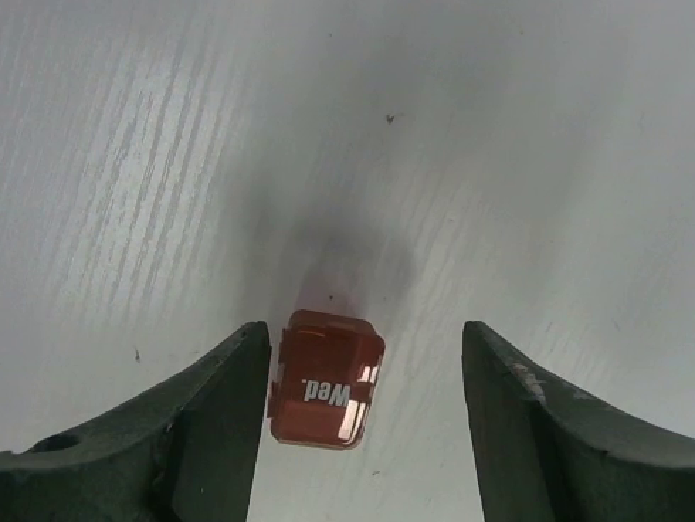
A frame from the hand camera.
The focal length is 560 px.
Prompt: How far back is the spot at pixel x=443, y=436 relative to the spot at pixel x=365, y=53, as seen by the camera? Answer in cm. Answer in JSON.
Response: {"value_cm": 3.6}

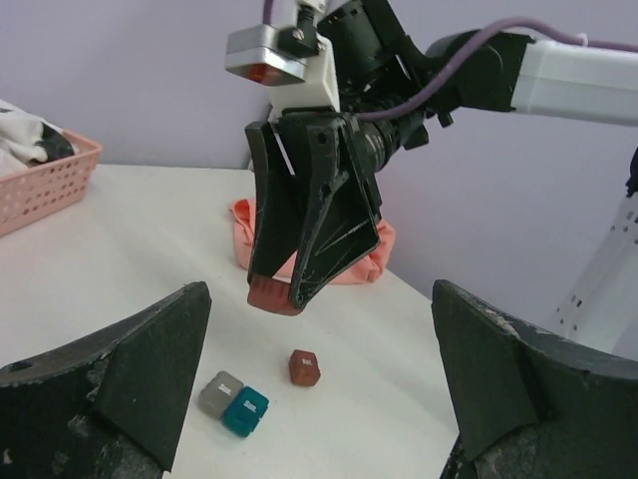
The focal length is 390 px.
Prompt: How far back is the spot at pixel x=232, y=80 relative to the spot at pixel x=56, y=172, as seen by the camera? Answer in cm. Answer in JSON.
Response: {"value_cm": 38.7}

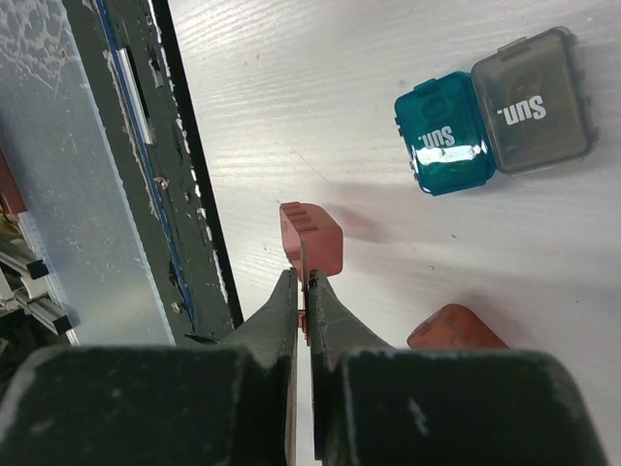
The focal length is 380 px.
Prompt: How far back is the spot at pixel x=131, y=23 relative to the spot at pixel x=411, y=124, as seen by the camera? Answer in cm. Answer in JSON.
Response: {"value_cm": 11.7}

